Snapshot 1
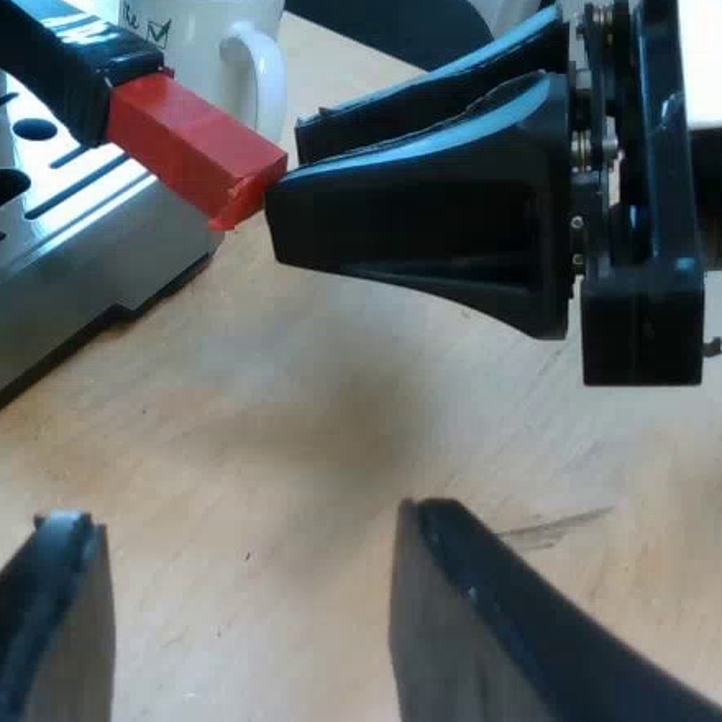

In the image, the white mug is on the left.
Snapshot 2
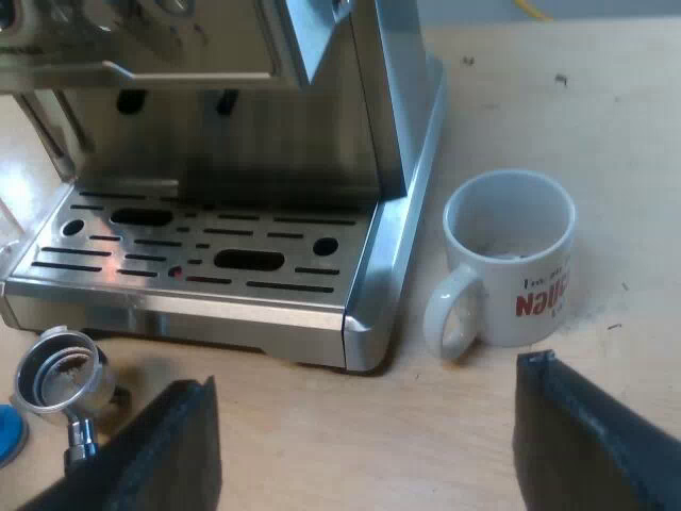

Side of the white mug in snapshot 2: right.
